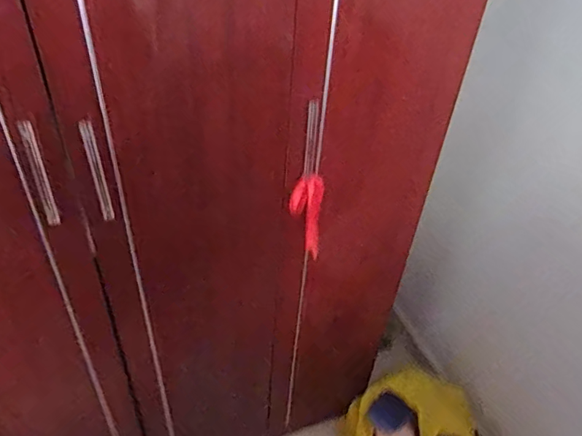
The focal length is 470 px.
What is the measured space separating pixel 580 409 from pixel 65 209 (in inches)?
53.00

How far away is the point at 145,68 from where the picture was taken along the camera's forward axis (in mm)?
662

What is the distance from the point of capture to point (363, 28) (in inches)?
28.73

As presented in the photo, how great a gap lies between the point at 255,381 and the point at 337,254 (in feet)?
1.380

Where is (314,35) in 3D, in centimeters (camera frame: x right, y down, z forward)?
(3.4, -26.1, 67.2)

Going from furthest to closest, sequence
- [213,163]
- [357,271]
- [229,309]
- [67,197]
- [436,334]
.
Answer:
1. [436,334]
2. [357,271]
3. [229,309]
4. [213,163]
5. [67,197]

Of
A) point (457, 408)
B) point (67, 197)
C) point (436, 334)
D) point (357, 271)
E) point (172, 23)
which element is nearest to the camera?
point (172, 23)

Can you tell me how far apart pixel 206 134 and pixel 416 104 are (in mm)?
384

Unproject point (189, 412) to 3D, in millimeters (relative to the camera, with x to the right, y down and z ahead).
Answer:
(-255, 492, 1185)

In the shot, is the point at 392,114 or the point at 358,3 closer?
the point at 358,3

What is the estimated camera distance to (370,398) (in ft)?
4.423

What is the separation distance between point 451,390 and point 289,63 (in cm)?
101.0

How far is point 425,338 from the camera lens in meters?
1.526

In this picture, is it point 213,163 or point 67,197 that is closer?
point 67,197

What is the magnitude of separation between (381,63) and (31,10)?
1.680ft

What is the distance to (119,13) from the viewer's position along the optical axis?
59.4 centimetres

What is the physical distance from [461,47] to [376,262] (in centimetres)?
50.6

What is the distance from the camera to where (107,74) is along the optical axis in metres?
0.644

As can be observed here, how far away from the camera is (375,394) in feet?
4.422

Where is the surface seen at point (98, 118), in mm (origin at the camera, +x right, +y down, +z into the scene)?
(-263, -136, 648)

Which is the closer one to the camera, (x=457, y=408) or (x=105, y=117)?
(x=105, y=117)

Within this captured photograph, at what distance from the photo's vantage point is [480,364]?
1.489 m

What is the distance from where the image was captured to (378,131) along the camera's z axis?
886mm
